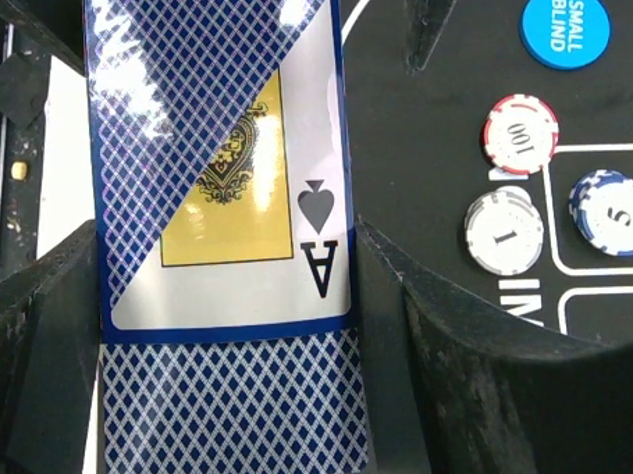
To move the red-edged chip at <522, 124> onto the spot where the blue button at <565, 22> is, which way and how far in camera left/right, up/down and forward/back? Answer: 3.1 centimetres right, then 6.0 centimetres up, then 1.1 centimetres forward.
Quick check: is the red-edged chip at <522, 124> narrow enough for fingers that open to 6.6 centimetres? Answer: Yep.
